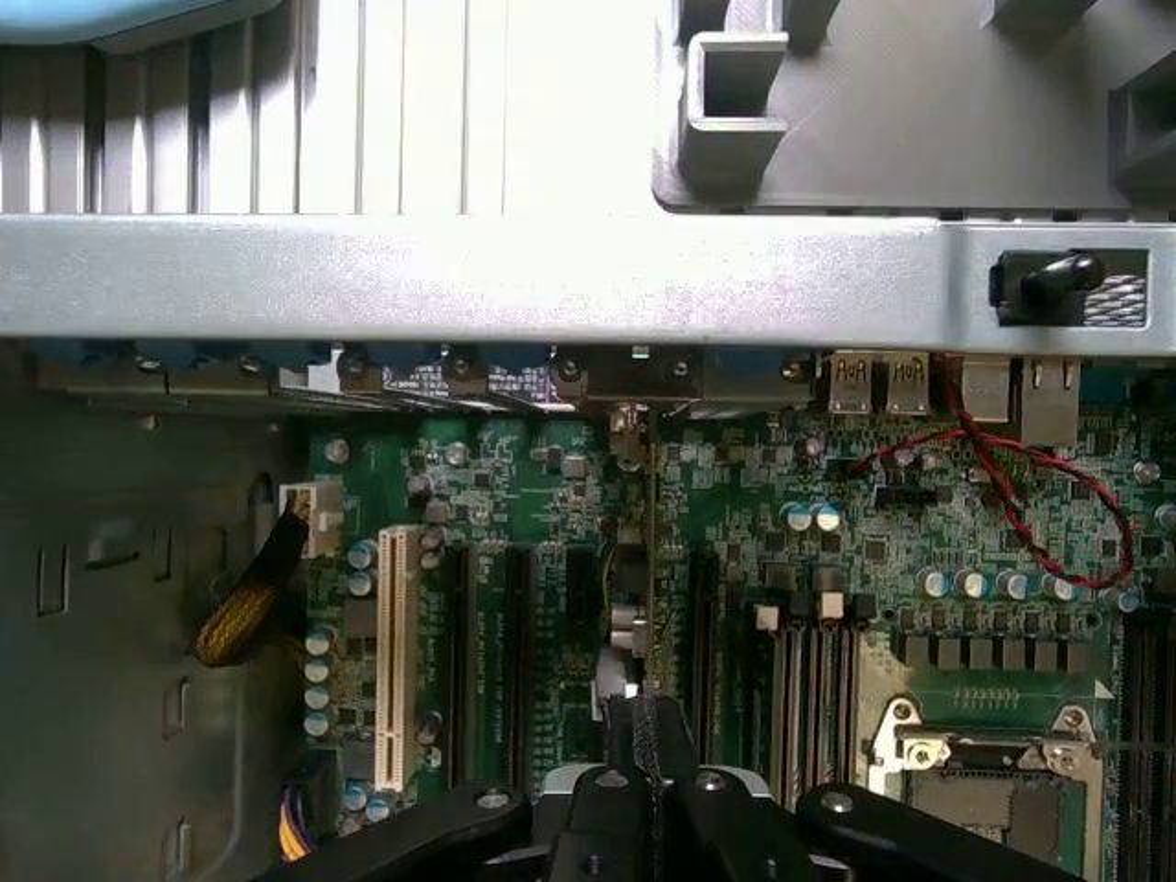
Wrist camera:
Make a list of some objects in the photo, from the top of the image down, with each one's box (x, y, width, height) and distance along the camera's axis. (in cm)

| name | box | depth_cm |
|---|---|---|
| gray plastic tray | [652, 0, 524, 217] | 25.2 |
| green motherboard | [307, 406, 869, 476] | 23.4 |

